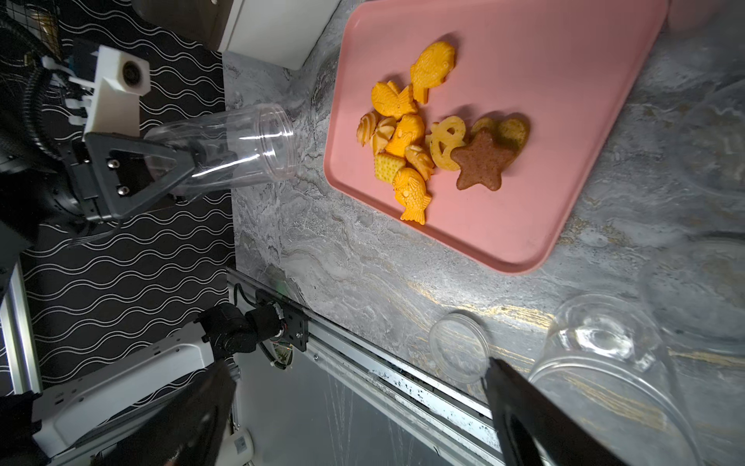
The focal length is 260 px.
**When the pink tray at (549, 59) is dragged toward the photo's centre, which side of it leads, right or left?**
left

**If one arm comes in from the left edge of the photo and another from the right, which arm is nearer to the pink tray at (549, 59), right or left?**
right

